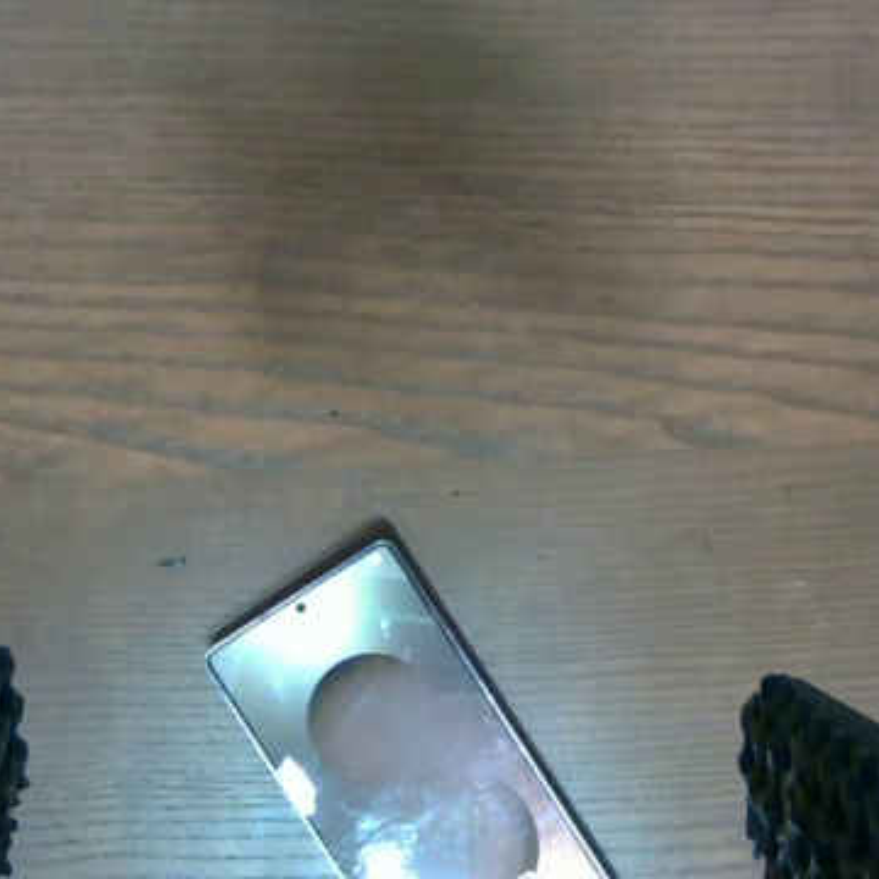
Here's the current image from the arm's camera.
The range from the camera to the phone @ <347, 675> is 10.8 inches.
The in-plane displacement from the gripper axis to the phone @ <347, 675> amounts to 0.8 inches to the left and 4.8 inches down.
